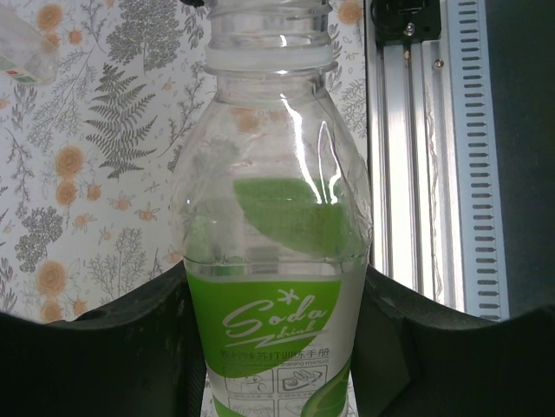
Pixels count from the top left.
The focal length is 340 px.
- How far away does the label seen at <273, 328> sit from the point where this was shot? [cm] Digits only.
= 9.1
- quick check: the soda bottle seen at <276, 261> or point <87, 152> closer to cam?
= soda bottle seen at <276, 261>
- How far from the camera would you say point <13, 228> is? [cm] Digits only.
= 43.1
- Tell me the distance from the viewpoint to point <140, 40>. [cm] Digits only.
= 44.2
